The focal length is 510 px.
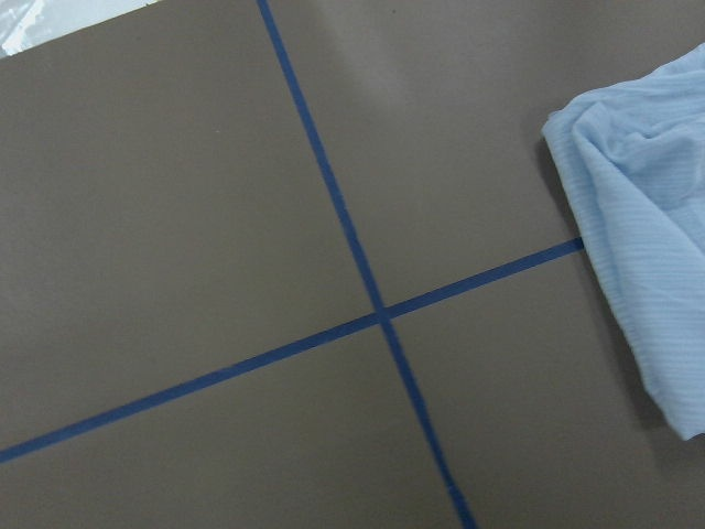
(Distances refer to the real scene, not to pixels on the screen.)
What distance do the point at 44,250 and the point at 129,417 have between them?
179mm

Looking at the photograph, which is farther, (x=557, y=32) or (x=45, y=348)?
(x=557, y=32)

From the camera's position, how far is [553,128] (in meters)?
0.428

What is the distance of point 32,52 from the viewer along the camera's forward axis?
1.785ft

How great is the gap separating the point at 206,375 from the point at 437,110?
1.013 feet

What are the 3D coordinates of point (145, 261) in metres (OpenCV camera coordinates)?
(-0.184, -0.005, 0.455)

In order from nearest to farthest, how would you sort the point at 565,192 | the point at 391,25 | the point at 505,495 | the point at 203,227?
the point at 505,495 < the point at 565,192 < the point at 203,227 < the point at 391,25

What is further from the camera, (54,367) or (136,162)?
(136,162)

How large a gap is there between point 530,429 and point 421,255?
0.518ft

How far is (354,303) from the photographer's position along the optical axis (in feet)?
1.389

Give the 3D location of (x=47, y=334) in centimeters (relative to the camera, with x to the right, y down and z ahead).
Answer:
(-26.5, 5.8, 44.4)

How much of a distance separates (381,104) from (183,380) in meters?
0.301

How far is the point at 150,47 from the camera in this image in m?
0.528

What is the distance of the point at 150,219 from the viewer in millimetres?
467

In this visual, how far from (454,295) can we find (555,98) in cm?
20.7

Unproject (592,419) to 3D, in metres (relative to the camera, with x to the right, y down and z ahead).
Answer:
(0.176, 0.112, 0.377)

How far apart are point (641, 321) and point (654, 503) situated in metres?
0.128

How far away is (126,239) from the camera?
46.4cm

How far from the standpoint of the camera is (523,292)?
41.1 cm

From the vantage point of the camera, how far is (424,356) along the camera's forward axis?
0.405 meters

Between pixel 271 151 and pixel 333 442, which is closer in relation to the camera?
pixel 333 442

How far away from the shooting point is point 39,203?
1.591 feet

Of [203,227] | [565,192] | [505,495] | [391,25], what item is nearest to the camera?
[505,495]
